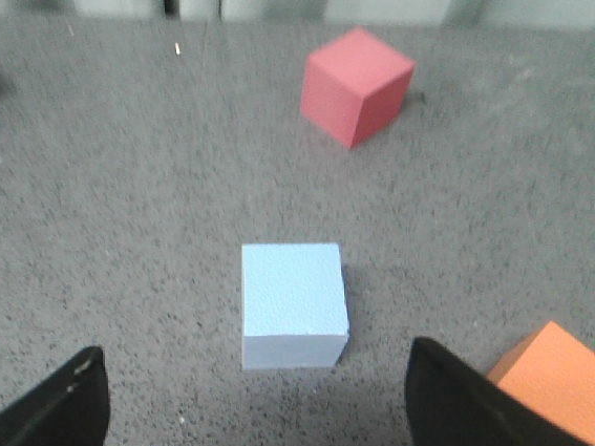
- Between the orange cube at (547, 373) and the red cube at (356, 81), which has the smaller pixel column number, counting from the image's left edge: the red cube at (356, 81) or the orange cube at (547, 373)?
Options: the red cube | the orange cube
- the red cube
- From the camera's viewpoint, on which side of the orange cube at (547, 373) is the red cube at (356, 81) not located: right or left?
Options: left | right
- right
